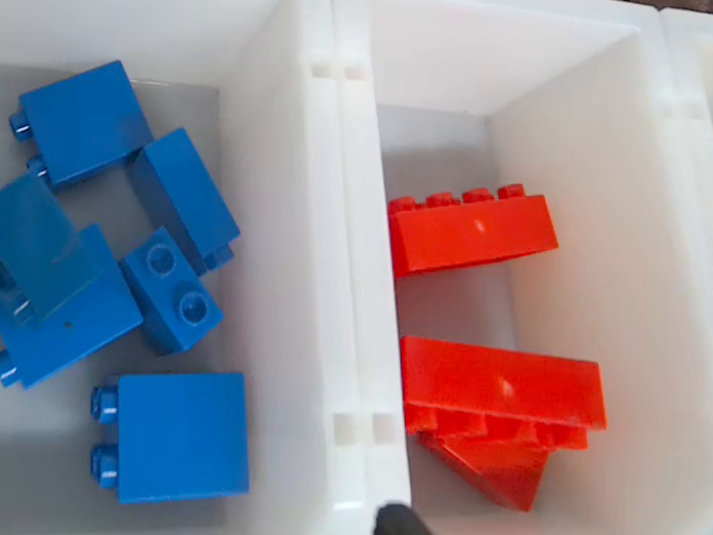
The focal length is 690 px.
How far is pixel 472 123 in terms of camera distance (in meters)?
0.31

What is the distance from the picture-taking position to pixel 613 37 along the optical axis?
0.25 m

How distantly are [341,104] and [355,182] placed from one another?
0.02 meters

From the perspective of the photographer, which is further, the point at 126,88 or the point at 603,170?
the point at 603,170

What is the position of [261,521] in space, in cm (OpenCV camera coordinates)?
(-2.9, 6.6, 20.7)

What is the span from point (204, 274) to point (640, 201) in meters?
0.14

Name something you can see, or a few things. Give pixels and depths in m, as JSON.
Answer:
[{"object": "containers", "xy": [335, 39], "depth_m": 0.196}]

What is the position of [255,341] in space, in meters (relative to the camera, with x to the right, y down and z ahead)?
(-0.032, 0.021, 0.216)

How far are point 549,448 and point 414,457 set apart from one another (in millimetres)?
45

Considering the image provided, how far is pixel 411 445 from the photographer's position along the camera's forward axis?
0.28 metres

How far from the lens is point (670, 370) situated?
0.814ft

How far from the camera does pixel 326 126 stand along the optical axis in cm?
19.0

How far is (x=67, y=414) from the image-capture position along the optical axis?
0.22 m

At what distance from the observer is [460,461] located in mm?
266

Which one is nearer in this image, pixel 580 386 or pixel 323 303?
pixel 323 303

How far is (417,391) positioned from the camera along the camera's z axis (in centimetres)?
22.8

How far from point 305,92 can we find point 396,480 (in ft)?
0.31

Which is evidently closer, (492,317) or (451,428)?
(451,428)
